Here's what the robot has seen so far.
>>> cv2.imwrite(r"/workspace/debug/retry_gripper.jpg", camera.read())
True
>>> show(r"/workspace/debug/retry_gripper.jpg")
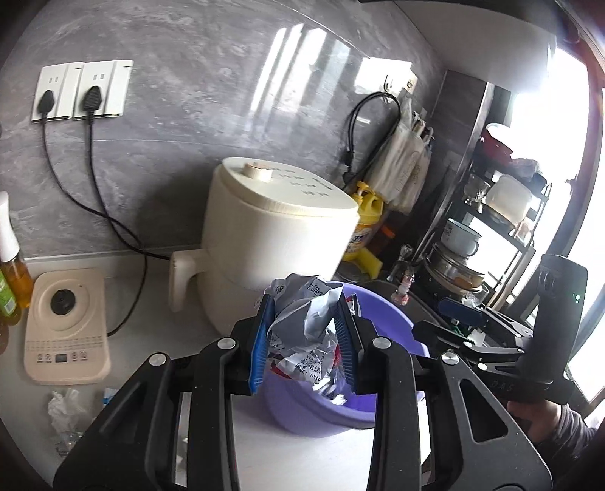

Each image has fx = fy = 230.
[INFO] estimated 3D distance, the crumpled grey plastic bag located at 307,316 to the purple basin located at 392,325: 24 centimetres
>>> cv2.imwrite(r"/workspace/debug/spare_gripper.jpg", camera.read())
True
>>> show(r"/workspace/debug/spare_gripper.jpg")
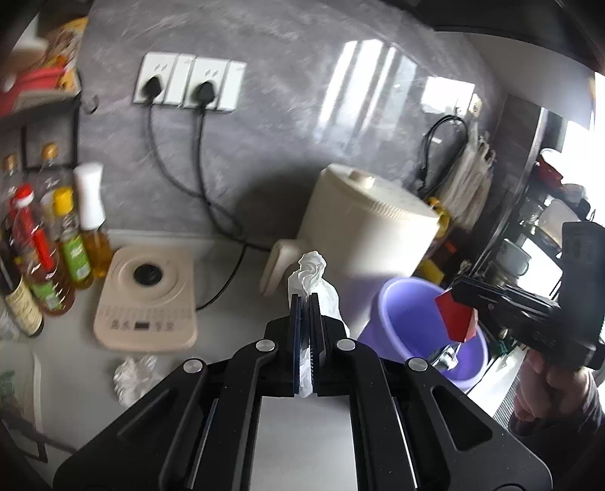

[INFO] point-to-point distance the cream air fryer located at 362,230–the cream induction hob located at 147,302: 34 centimetres
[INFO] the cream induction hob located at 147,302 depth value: 30 centimetres
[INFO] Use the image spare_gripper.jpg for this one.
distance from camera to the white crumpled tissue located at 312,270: 14 centimetres
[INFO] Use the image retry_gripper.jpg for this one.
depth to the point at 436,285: 62 centimetres
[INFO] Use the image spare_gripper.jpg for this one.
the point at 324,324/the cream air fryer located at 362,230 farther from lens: the cream air fryer located at 362,230
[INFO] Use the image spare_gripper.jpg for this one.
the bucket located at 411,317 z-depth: 35 centimetres
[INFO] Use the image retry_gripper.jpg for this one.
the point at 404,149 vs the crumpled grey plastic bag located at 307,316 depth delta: 46 centimetres
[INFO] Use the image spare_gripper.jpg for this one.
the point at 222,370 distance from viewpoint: 7 centimetres
